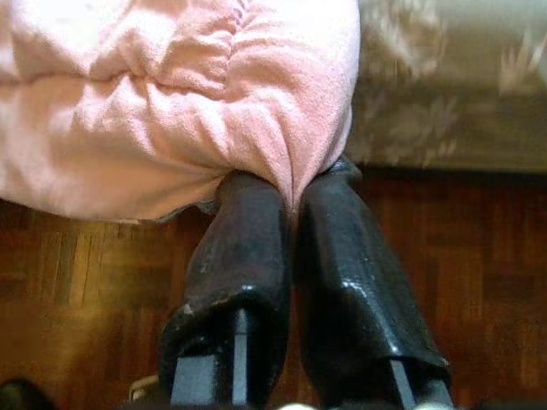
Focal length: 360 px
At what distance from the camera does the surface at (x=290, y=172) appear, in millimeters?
Its depth is about 77 millimeters.
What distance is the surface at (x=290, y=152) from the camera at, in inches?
I'd estimate 3.1 inches.
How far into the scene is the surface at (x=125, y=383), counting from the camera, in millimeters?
Around 641 millimeters.
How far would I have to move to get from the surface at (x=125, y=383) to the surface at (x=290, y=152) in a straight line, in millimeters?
Somewhere around 707 millimeters.
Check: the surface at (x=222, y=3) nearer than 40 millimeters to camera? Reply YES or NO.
NO
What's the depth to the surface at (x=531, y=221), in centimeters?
Maybe 84.7 centimeters.
